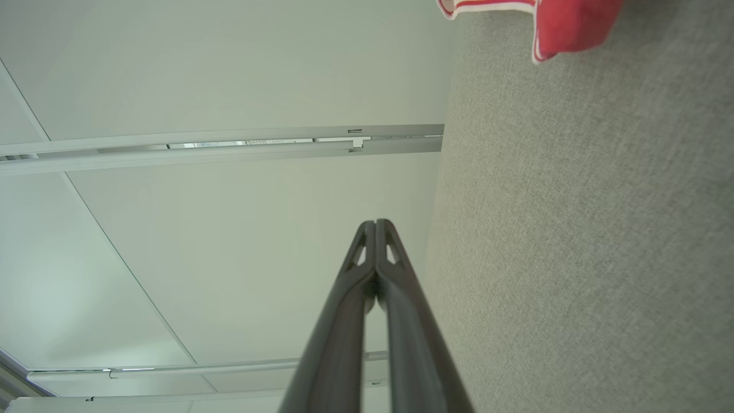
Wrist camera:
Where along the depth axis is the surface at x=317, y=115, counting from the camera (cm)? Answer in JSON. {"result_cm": 68.4}
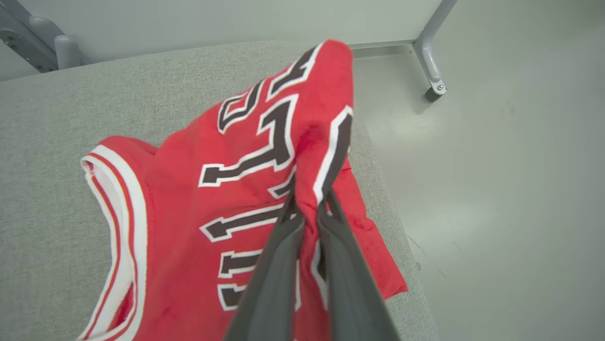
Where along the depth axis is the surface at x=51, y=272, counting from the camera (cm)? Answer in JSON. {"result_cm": 18.4}
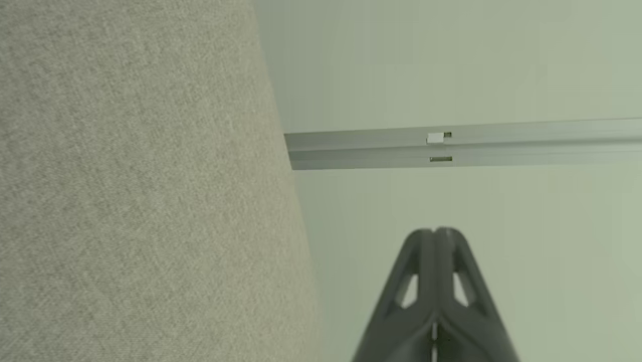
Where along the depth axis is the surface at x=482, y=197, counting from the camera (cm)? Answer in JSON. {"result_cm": 74.3}
